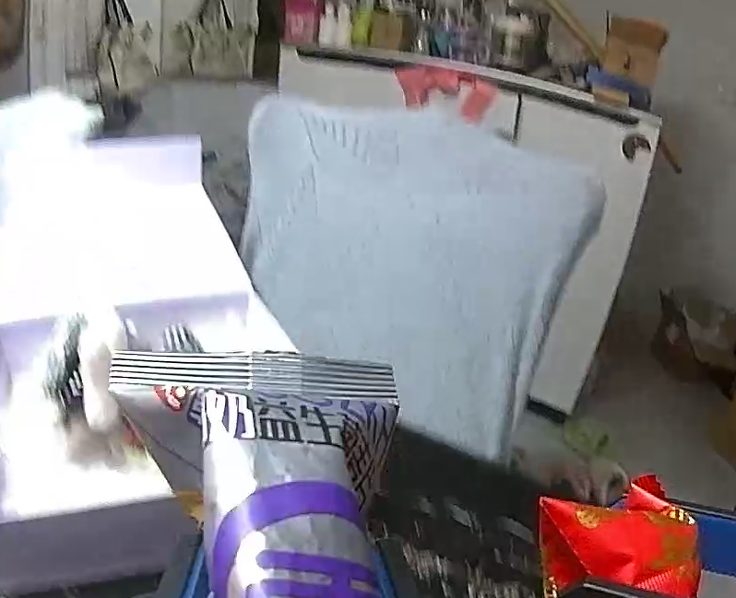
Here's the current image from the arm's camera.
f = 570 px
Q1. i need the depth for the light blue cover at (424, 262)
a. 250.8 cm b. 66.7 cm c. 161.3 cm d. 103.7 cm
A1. b

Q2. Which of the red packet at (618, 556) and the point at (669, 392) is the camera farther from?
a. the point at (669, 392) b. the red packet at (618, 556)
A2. a

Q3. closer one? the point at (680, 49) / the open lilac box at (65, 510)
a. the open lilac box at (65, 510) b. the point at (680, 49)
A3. a

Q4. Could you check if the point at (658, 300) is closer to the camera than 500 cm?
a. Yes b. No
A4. a

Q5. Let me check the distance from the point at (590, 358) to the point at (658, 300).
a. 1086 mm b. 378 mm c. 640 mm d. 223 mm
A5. a

